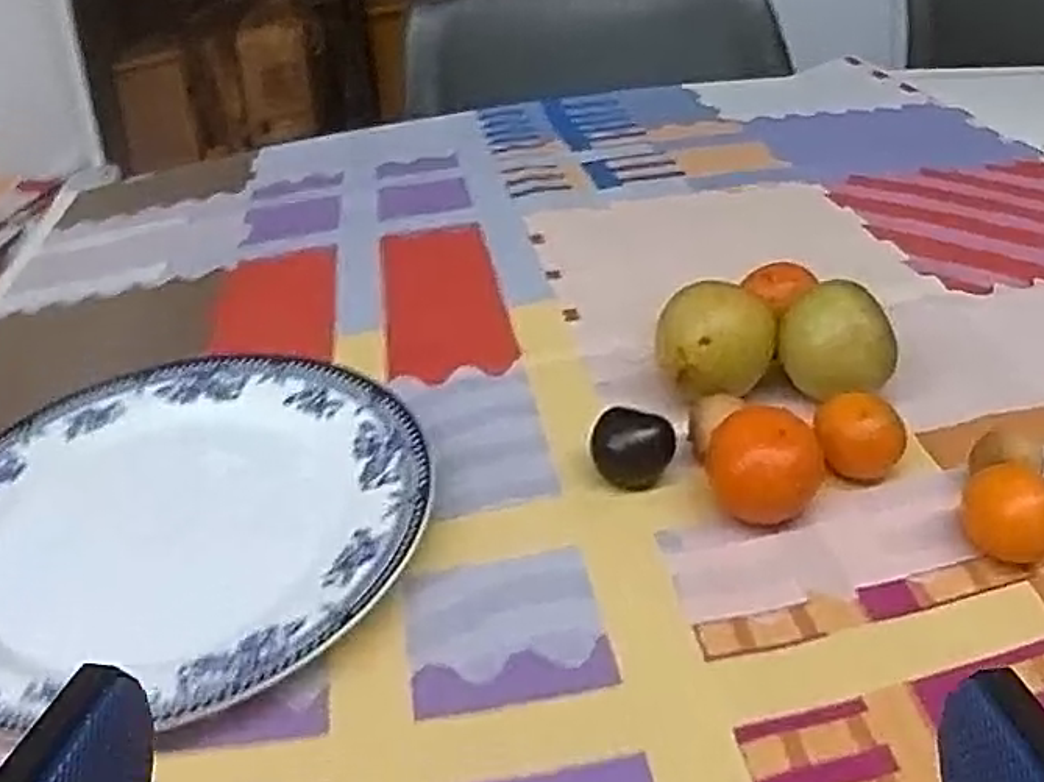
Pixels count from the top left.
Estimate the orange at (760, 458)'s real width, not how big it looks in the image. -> about 1.6 inches
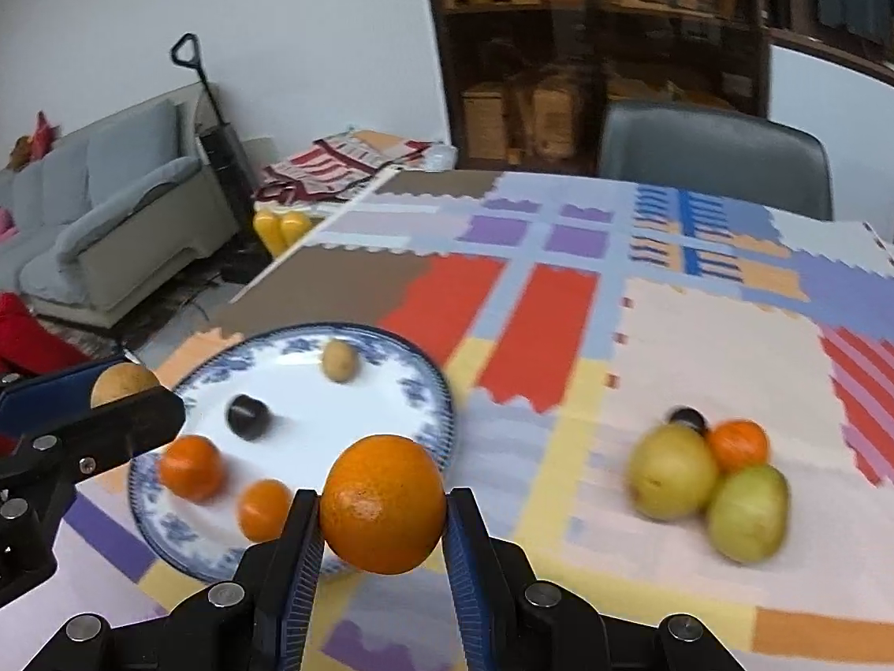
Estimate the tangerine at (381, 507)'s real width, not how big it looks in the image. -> about 1.1 inches
